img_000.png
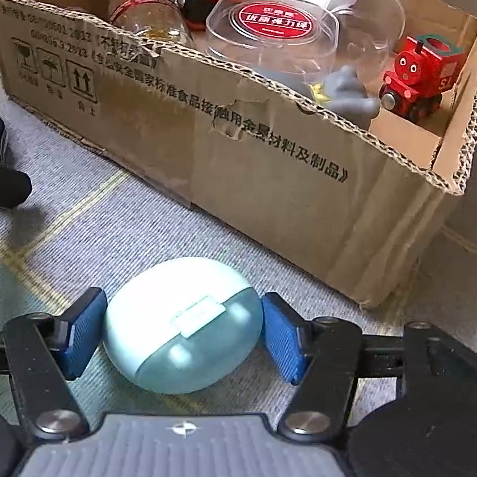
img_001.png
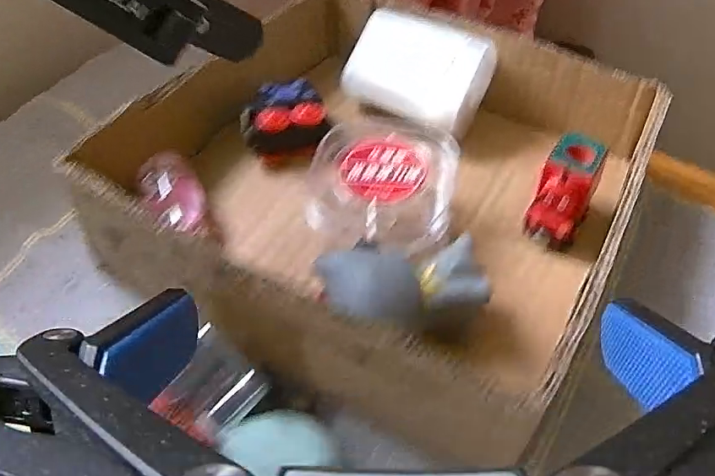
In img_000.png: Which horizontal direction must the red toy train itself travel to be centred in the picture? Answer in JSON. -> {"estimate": "left"}
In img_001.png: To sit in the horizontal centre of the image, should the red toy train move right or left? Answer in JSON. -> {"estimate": "left"}
